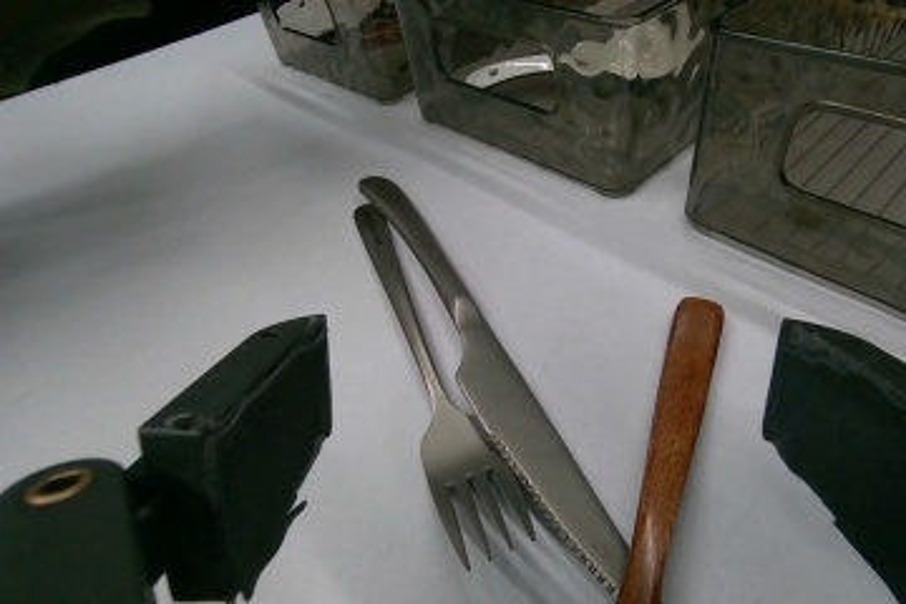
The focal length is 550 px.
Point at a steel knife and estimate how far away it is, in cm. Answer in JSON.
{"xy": [522, 429], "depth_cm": 16.6}
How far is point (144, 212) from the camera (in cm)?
29.9
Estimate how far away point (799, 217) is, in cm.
18.5
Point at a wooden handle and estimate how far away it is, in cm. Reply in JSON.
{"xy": [675, 429], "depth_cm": 15.7}
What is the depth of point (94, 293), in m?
0.25
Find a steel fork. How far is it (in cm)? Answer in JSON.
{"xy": [431, 406], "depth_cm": 18.2}
